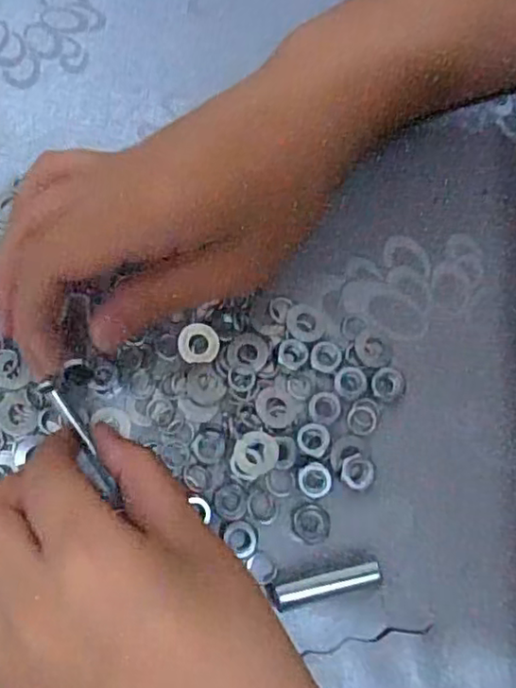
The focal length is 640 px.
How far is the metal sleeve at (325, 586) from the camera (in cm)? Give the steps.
Opposite edges: (271, 601), (380, 569)
Physical size: about 4.1 cm
Size in pixels = sqrt((380 - 271)^2 + (601 - 569)^2) = 114 px
Distance from the camera = focal length * physical size / size in pixels = 640 * 4.1 / 114 = 23.0 cm
